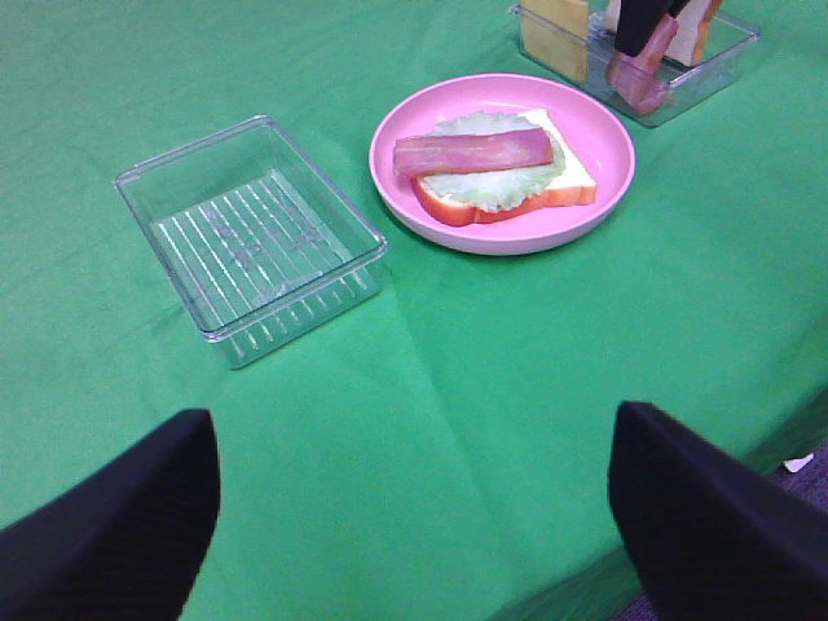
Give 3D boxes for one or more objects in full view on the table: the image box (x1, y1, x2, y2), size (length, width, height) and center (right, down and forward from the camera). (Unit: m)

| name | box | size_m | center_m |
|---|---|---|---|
| clear plastic tray | [115, 115, 386, 367] | [0.190, 0.134, 0.049] | [-0.121, -0.059, 0.476] |

